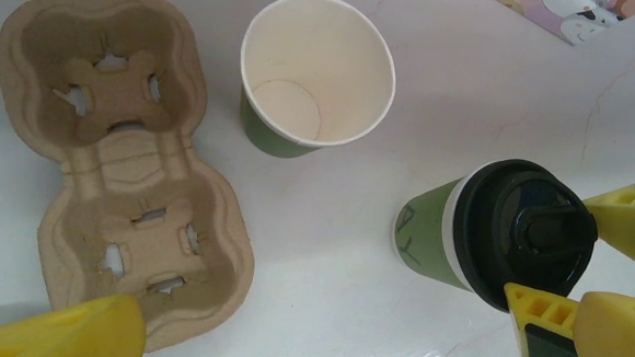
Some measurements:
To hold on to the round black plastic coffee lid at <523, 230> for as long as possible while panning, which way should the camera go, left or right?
Right
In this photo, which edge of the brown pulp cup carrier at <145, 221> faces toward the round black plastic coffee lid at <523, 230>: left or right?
Right
